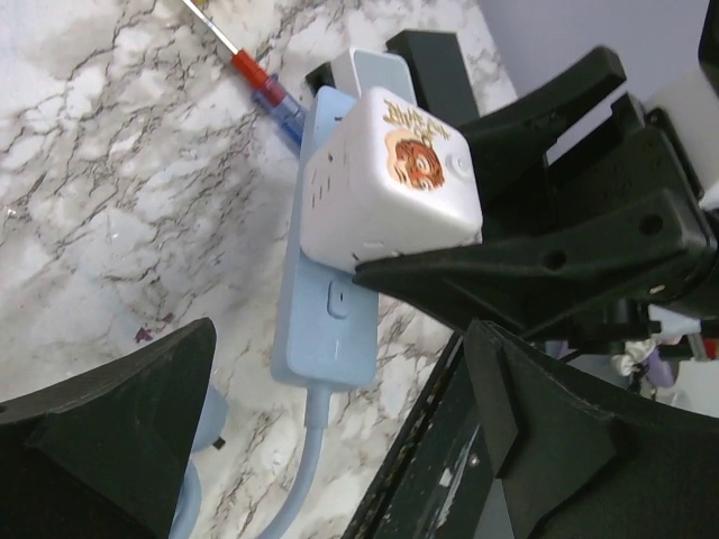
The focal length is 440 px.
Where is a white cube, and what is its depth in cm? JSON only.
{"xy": [390, 185], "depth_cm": 15.3}
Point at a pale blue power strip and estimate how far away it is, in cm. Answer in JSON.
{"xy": [326, 334], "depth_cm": 18.9}
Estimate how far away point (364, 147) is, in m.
0.160
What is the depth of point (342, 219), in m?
0.168
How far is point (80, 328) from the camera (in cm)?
22.5
